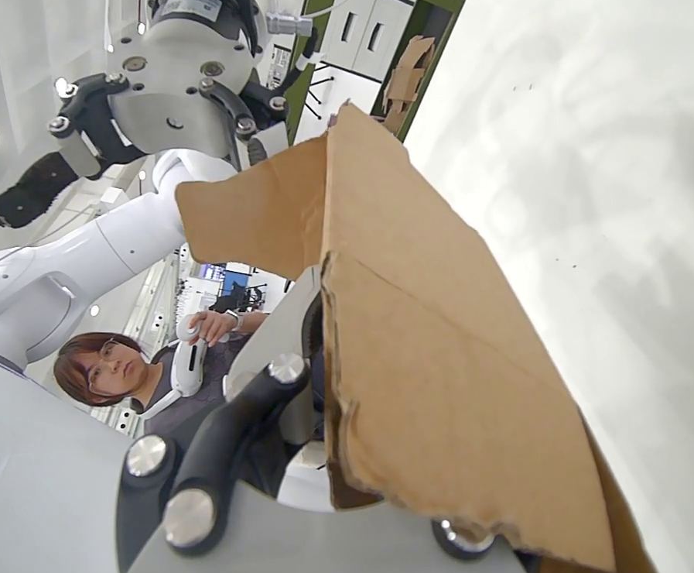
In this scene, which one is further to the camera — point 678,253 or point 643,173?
point 643,173

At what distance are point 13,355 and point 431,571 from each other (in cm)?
53.4

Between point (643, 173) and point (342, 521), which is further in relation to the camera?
point (643, 173)

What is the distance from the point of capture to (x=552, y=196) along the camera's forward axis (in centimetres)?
27.6

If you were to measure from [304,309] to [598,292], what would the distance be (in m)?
0.216

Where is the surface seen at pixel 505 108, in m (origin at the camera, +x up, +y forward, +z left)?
(0.172, 0.339, -0.150)

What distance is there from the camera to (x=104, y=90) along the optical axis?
0.157 m

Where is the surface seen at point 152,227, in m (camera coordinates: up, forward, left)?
(0.077, 0.460, 0.253)

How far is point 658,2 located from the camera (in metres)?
0.199

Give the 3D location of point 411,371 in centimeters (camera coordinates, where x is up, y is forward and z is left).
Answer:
(-1.6, 7.3, -1.2)

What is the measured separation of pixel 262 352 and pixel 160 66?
6.32 inches

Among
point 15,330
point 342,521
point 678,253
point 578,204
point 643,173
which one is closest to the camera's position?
point 342,521

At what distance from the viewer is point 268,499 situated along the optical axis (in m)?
0.063

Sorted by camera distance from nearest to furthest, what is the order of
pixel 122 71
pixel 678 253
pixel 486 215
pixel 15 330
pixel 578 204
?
pixel 122 71 < pixel 678 253 < pixel 578 204 < pixel 486 215 < pixel 15 330

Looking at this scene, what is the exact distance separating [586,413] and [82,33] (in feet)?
23.626

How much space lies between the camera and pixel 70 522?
0.318 meters

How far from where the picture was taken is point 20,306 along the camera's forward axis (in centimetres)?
42.1

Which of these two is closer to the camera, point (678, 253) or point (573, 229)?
point (678, 253)

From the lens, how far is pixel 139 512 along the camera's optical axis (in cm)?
6.4

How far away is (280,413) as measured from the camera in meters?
0.081

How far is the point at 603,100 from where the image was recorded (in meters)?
0.237

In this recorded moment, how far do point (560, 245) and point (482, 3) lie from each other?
0.322m

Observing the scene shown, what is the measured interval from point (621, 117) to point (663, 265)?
0.103 metres
